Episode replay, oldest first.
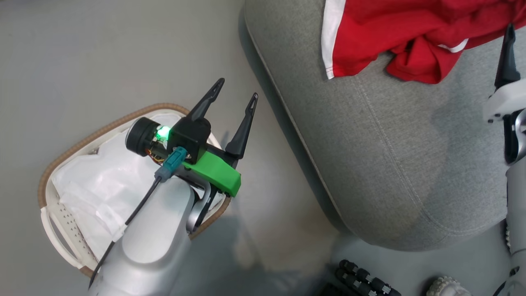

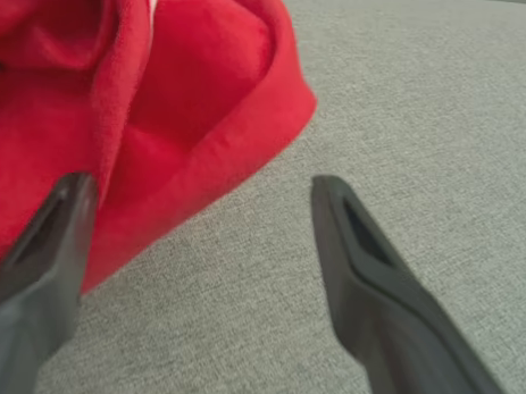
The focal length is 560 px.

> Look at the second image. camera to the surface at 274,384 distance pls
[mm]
195
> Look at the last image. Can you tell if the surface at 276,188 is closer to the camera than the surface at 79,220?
No.
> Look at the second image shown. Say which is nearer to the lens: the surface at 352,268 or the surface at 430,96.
surface at 352,268
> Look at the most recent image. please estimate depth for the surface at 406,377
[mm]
75
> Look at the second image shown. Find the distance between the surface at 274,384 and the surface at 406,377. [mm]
127
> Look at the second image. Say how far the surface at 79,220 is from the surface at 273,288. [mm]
138
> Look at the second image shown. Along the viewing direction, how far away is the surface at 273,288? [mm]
220
